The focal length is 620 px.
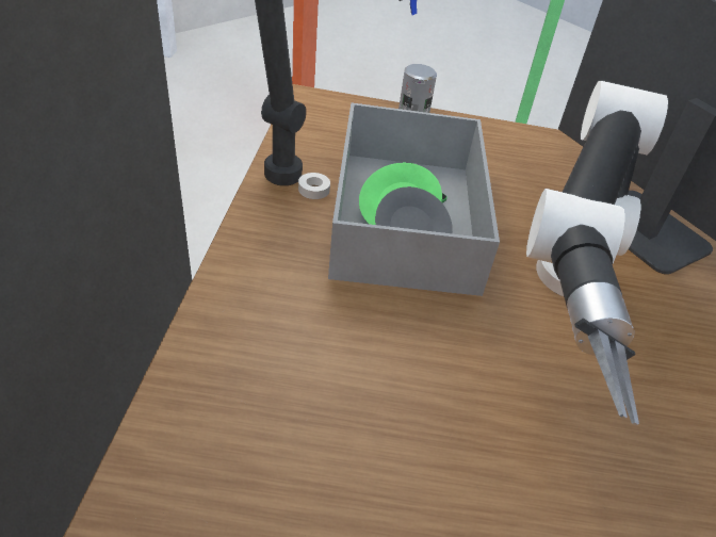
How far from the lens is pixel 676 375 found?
94.2cm

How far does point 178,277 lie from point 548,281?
121.5 centimetres

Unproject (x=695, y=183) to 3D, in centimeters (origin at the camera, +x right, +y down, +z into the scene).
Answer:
(60.9, -15.3, 108.7)

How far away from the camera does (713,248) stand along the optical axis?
1191 mm

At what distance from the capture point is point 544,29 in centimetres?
262.9

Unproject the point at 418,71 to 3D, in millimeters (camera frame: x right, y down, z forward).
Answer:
(135, -439, 1382)

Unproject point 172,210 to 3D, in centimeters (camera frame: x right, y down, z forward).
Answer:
(-51.4, -16.1, 175.8)

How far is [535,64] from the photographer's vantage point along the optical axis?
8.979 feet

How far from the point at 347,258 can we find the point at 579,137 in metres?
0.620

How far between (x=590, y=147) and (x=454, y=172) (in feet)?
1.341

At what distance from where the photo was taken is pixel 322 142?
4.380 ft

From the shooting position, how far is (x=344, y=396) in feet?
2.834

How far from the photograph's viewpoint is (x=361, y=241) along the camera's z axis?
0.971 m

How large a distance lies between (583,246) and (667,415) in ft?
1.029

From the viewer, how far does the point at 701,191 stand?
108.0cm

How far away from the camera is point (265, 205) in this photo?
3.804 feet
